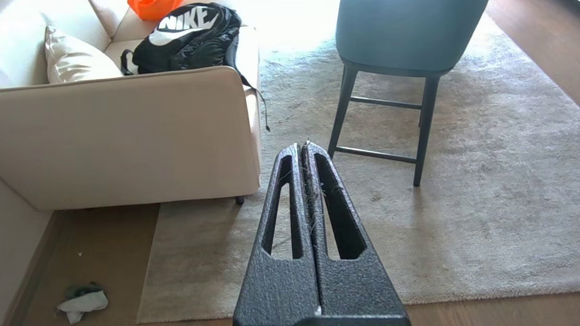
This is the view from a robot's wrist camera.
Q: Let me know the depth of the point at (29, 135).
A: Depth: 0.92 m.
Q: How far would I have to move to get from the brown plank floor @ (98, 238) to the point at (525, 303) in a straight line?
A: Close to 1.54 m.
Q: So how far away from us is the brown plank floor @ (98, 238) in this picture?
A: Close to 1.29 m.
Q: how far behind the point at (393, 260), depth-wise, is the point at (397, 126)?
A: About 0.44 m further away.
Q: Say whether the point at (456, 250) is located less than 0.9 m from the camera that shot this. (yes/no)
A: no
Q: How far would I have to move to get from the white-and-dark cloth @ (83, 302) to the point at (429, 250) in a straight line?
A: Roughly 1.20 m.
Q: Identify whichever of the white-and-dark cloth @ (83, 302) and the point at (314, 39) lies farther from the camera.
A: The point at (314, 39) is further.
Q: Roughly how far is the point at (314, 39) from the point at (393, 260) in the actual scene?
A: Roughly 1.52 m in a straight line.
